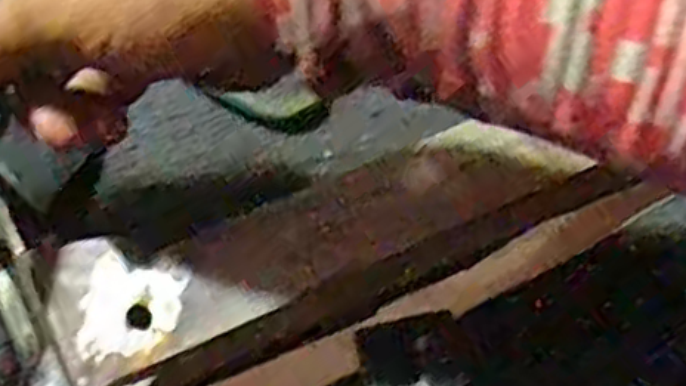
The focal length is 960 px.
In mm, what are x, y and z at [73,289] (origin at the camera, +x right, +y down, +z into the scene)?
(-90, 32, 311)

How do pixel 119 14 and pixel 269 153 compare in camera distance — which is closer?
pixel 119 14

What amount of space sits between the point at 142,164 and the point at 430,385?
0.16 metres

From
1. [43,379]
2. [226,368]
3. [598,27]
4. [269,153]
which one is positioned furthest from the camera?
[269,153]

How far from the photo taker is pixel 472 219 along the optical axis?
15.44 inches

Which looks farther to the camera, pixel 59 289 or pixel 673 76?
pixel 59 289

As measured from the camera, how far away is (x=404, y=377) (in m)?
0.37

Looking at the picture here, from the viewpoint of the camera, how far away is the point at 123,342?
12.07 inches

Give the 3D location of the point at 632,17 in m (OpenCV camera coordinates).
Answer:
(0.066, -0.040, 0.233)

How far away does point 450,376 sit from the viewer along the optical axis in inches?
14.42

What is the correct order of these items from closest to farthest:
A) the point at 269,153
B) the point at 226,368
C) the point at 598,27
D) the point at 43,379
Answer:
the point at 598,27 < the point at 43,379 < the point at 226,368 < the point at 269,153

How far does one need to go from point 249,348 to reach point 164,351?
0.224ft

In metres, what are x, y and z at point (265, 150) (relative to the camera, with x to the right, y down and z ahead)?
(-0.034, -0.019, 0.421)

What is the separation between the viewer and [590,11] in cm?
23.3

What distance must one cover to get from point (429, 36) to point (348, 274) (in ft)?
0.54

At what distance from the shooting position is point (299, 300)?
0.39 metres

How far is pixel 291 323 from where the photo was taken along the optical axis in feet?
1.25

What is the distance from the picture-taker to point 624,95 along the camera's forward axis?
0.790 feet

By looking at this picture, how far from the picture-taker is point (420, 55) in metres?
0.25

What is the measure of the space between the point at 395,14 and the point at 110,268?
0.14 metres

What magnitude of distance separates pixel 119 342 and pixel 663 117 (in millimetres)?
176

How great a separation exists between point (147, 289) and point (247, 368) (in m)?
0.07
